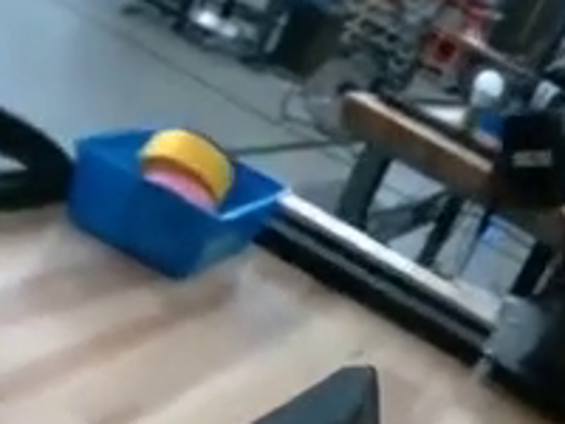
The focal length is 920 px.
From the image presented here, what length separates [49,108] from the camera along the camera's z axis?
3.990 meters

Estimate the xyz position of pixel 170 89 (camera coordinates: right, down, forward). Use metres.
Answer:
(-0.524, -0.613, 4.932)

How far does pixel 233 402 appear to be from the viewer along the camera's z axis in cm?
51.7

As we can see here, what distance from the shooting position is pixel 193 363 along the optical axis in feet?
1.782

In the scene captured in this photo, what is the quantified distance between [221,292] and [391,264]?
21.0 cm

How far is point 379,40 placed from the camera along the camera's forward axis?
4.777 metres

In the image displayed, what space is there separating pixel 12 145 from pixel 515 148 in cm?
33.8

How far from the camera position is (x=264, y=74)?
5.008 m

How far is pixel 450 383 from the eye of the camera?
660 mm

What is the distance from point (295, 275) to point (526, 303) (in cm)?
22.3

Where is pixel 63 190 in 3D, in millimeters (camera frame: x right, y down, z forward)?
(-145, -13, 689)

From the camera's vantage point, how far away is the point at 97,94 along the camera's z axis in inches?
175.26

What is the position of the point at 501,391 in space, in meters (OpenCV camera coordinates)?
(0.167, 0.138, 0.684)

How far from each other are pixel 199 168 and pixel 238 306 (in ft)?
0.344

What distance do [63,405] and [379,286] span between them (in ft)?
1.123

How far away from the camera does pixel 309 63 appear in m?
4.987

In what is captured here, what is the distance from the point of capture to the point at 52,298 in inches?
21.86
